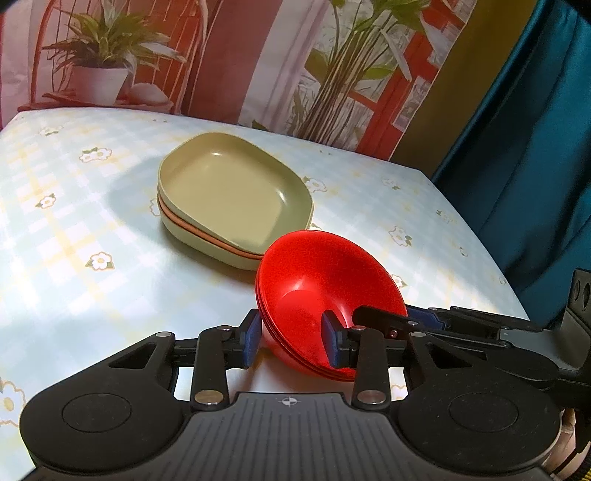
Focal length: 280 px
| camera-to-pixel (x=174, y=104) distance | 0.48 m |
| lens-to-pixel (x=302, y=168) distance | 0.42 m |
| sensor-to-pixel (x=410, y=183) distance | 0.56 m |
| pixel (x=85, y=149) distance from viewpoint | 0.27 m |
| depth reading for pixel (x=238, y=280) | 0.23 m |
| pixel (x=348, y=310) depth (from camera) | 0.22 m |
